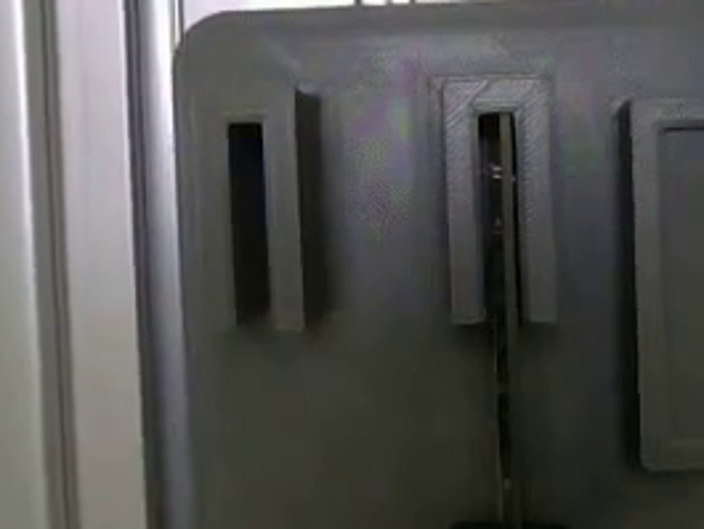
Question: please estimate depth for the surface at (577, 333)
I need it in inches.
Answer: 6.7 inches

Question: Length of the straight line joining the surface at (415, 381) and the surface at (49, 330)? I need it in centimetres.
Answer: 6.6 centimetres

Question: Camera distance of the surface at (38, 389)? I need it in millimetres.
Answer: 187 millimetres

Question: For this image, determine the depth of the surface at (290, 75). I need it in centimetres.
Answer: 17.2 centimetres

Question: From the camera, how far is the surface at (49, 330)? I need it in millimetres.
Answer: 188 millimetres

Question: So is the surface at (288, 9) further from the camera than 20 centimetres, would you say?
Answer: no

